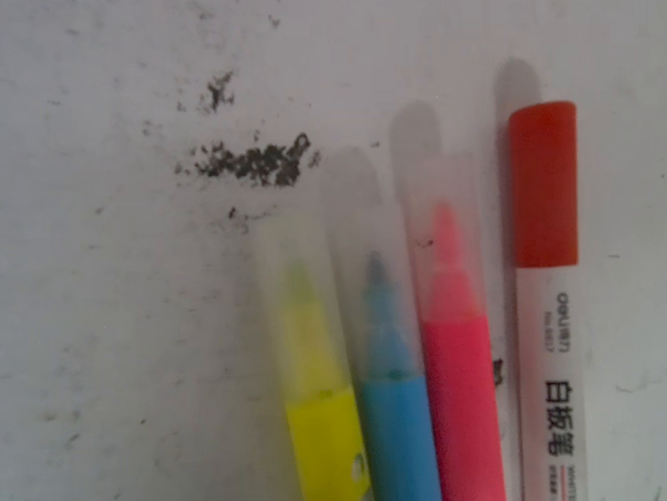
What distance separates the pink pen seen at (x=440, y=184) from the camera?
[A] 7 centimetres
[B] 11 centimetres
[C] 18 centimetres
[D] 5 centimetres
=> B
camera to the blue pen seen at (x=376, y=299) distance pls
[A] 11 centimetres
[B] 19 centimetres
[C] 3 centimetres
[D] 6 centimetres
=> A
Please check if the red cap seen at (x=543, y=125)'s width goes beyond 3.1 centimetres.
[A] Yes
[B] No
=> B
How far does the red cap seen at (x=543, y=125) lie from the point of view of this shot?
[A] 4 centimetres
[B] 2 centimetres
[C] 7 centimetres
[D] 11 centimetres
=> D
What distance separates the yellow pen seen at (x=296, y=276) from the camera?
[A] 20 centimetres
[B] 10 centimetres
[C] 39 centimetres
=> B
